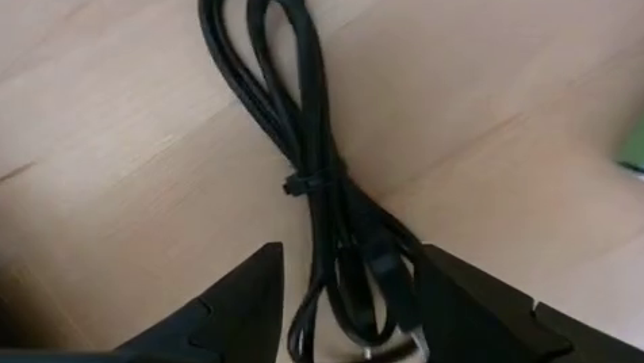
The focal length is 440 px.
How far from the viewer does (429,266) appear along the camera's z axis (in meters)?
0.094

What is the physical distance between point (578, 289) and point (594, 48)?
69mm

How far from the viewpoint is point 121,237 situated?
0.447 ft

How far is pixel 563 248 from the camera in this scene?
0.429ft

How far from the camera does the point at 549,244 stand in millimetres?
131

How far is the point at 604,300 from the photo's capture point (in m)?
0.133

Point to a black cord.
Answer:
(306, 141)

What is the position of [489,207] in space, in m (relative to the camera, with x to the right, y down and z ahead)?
(0.048, 0.008, 0.130)

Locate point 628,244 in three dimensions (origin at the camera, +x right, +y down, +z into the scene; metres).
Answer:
(0.088, 0.018, 0.130)

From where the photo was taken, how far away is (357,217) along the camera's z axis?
0.122 m

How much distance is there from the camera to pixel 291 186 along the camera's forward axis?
12.6cm

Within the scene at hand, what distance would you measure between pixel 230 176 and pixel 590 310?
0.376ft

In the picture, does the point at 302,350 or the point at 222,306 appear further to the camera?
the point at 302,350

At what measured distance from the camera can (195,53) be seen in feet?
0.414

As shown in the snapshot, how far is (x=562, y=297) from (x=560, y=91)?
2.37 inches

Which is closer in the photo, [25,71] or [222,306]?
[222,306]

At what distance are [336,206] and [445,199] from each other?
0.108ft
